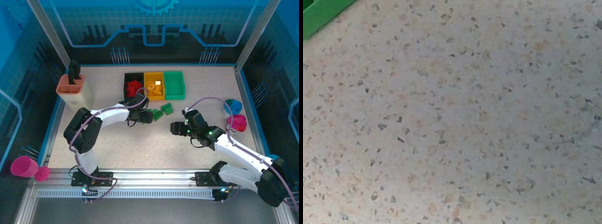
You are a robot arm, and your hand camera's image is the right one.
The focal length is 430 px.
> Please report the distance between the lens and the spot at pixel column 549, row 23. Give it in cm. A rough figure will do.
roughly 21 cm
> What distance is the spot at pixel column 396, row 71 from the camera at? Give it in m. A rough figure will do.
roughly 0.22 m
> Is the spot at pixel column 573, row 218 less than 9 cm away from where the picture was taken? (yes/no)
no
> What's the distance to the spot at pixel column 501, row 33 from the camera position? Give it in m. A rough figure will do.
roughly 0.21 m
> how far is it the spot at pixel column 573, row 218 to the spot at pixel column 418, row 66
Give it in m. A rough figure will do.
roughly 0.10 m
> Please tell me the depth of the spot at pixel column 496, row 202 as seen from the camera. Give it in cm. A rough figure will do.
roughly 19 cm
